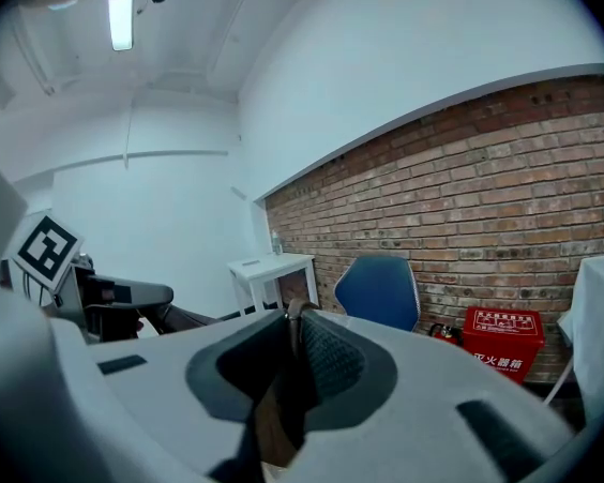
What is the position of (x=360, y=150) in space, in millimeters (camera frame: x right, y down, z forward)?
(352, -535, 848)

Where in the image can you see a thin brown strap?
(270,432)

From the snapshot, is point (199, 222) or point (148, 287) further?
point (199, 222)

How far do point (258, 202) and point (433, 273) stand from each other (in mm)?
1840

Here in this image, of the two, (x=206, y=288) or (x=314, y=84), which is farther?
(x=206, y=288)

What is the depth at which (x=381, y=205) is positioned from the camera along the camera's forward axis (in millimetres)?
832

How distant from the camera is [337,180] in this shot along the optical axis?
1.030m

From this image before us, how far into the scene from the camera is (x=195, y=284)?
154.8 cm

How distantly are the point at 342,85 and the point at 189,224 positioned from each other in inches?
72.31

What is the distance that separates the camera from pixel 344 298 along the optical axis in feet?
2.832

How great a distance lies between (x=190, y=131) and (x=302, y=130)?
1565 mm

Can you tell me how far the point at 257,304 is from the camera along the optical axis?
1.055 m

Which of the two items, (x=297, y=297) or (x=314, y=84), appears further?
(x=297, y=297)

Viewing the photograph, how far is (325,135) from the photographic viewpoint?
2.804 feet

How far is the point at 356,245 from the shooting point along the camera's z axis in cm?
101.9

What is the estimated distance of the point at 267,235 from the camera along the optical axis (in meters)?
1.978

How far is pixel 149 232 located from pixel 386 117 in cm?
213.6

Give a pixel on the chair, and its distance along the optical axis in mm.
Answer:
[379,292], 709 mm

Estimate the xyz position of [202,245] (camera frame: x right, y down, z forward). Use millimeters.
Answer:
(-1095, 58, 1608)
